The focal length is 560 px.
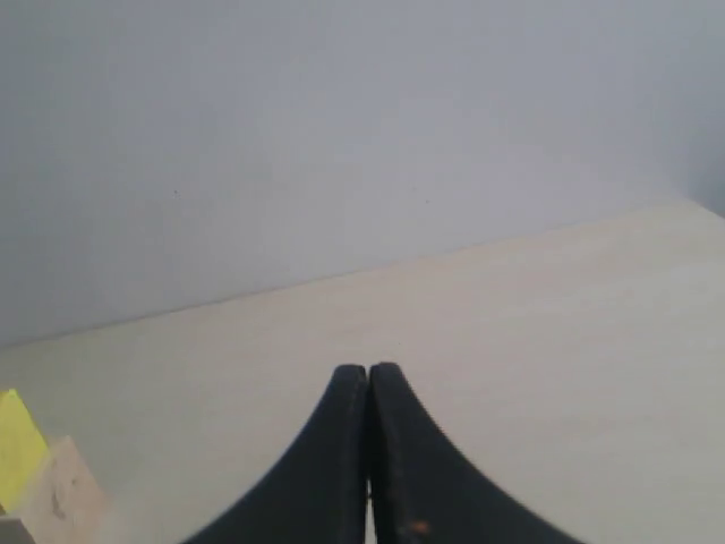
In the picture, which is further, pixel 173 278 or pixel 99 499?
pixel 173 278

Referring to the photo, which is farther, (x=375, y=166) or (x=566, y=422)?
(x=375, y=166)

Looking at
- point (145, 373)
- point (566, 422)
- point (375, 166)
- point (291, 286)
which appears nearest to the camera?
point (566, 422)

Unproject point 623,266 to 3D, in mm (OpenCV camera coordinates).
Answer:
(291, 19, 623)

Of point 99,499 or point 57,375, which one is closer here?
point 99,499

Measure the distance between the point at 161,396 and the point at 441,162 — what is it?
0.416 metres

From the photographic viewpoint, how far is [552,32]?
63.1 centimetres

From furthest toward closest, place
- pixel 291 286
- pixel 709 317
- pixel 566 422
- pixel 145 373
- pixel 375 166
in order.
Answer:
pixel 291 286
pixel 375 166
pixel 145 373
pixel 709 317
pixel 566 422

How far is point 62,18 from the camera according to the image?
60.4 centimetres

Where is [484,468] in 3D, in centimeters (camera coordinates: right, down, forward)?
(9.2, 16.2, 41.7)

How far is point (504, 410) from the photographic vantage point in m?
0.465

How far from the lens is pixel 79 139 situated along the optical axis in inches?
26.11

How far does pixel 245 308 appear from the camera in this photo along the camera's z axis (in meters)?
0.714

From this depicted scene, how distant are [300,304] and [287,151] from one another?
0.620 feet

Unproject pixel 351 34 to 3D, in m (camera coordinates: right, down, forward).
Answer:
(-0.010, -0.240, 0.624)

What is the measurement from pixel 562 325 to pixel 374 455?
495mm

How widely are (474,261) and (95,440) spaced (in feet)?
1.513

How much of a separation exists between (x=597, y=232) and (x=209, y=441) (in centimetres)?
51.7

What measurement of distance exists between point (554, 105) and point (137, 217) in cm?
52.9

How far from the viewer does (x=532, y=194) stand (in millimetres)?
713

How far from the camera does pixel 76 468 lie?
44.2 cm

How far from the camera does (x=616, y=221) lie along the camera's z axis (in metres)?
0.721

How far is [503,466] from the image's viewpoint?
0.416m
